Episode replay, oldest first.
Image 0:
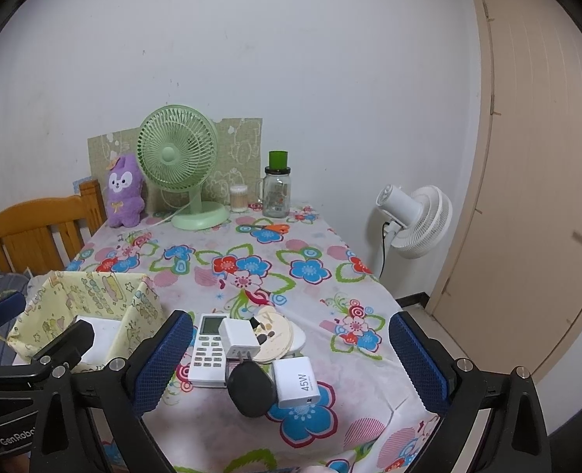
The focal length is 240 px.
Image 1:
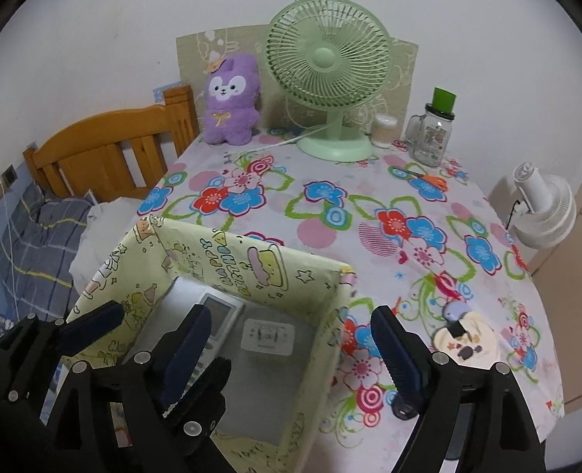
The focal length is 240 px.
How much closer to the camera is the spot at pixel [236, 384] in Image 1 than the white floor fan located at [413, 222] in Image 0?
57.7 centimetres
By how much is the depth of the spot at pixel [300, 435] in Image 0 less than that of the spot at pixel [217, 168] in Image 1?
25.4 centimetres
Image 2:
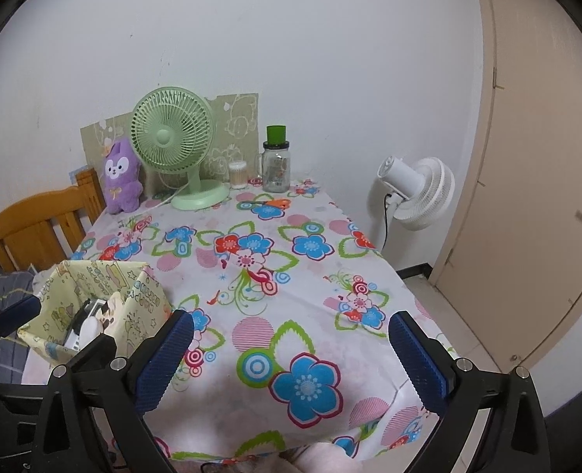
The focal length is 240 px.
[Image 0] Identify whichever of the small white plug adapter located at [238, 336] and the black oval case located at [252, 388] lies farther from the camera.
The small white plug adapter
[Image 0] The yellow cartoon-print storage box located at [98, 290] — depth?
About 26.6 centimetres
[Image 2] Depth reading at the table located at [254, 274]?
About 38.0 centimetres
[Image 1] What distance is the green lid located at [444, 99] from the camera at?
About 36.9 centimetres
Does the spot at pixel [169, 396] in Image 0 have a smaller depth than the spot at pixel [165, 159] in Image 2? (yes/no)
Yes
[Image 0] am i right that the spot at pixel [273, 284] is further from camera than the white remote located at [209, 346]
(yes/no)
Yes
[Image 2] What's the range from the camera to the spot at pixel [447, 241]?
About 117.5 centimetres
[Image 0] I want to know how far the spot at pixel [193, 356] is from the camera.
About 24.5 centimetres
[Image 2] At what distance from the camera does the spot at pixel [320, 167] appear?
About 81.9 centimetres
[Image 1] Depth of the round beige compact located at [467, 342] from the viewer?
About 18.5 centimetres
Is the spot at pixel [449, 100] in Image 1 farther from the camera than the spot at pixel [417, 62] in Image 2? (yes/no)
No
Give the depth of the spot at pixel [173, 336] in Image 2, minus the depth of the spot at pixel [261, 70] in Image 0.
-51.8 centimetres
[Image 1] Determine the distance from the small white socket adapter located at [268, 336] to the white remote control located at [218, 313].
About 6.3 centimetres
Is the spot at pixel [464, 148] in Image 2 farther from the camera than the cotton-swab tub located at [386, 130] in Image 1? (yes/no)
Yes
